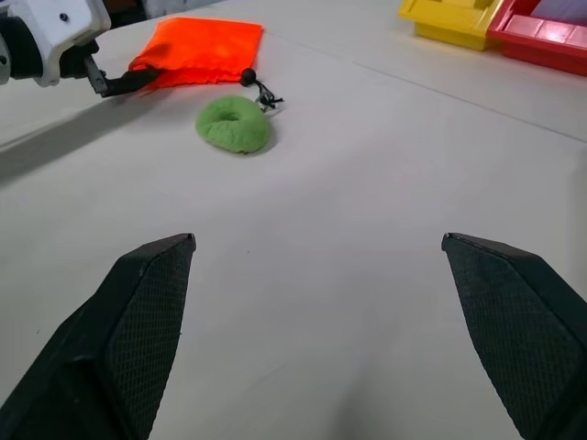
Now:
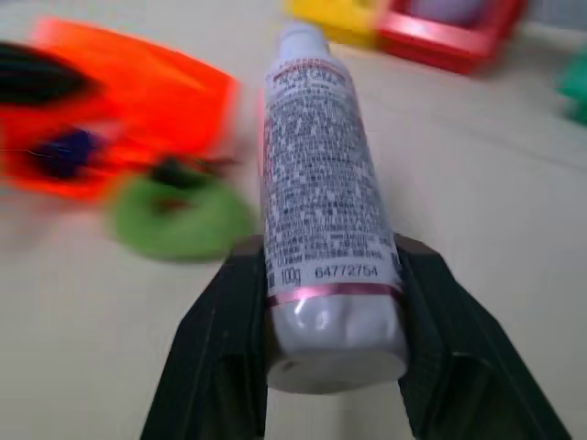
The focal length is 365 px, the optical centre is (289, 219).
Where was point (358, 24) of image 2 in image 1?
[470, 26]
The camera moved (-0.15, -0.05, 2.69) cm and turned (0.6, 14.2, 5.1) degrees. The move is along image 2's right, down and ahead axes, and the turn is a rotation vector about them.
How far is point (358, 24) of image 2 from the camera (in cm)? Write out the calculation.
Match in image 1: (470, 26)
Lens distortion: small
Corrected for the turn = (470, 26) rotated by (-0.6, -14.2, -5.1) degrees = (352, 36)
Parallax in y = 36 − 24 = 12 px
Pixels from centre = 36 − 219 = -183 px
Depth = (focal length × move down − pixels from centre × move ahead) / parallax = (365 × (-0.05) − (-183) × 2.69) / 12 = (-18.25 − (-492.27)) / 12 = 474.02 / 12 = 39.5 cm
